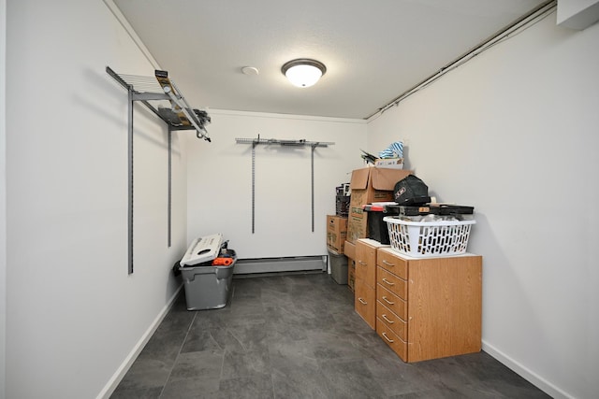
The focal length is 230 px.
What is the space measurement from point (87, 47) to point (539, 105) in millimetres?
2602

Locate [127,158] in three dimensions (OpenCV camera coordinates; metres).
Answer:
(-1.15, -0.27, 1.54)

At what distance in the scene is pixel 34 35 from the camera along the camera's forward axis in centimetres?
90

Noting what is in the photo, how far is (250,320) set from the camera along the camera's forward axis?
2.18 metres

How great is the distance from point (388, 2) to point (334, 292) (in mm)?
2752

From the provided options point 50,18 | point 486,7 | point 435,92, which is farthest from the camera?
point 435,92

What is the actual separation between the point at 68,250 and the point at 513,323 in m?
2.62

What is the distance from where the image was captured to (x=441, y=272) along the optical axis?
165 centimetres

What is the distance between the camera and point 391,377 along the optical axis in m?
1.48

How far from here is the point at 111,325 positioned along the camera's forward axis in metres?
1.36

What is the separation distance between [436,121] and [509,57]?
2.25ft

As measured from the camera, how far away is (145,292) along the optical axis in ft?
5.98

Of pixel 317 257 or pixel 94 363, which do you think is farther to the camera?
pixel 317 257

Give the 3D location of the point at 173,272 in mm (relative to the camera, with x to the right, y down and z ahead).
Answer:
(-1368, 793, 2504)

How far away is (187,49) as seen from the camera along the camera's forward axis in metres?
1.91

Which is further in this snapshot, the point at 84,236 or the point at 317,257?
the point at 317,257

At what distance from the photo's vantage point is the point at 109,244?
1353mm

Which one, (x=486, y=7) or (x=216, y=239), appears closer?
(x=486, y=7)

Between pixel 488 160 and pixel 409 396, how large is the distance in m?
1.69

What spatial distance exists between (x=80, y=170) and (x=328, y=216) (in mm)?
2825

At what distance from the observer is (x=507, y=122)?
161cm

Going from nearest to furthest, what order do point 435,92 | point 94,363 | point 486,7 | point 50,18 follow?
point 50,18, point 94,363, point 486,7, point 435,92

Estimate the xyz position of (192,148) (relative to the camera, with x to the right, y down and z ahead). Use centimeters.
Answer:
(-149, -72, 321)
